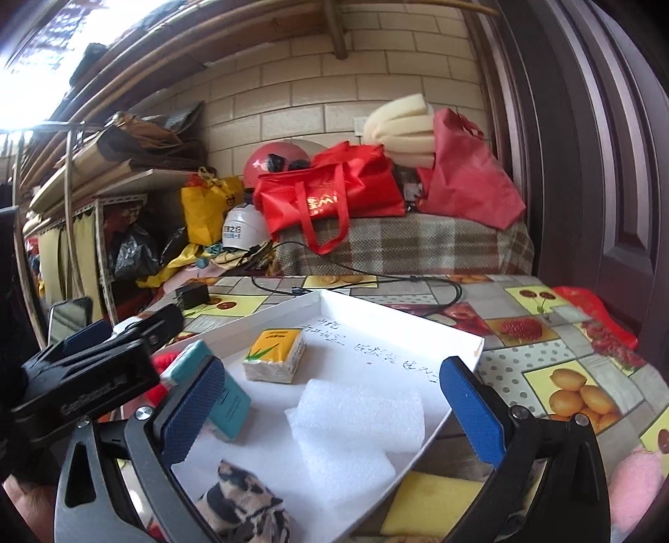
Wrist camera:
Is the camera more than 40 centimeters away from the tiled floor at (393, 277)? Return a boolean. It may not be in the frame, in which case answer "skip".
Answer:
skip
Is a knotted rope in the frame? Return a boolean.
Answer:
False
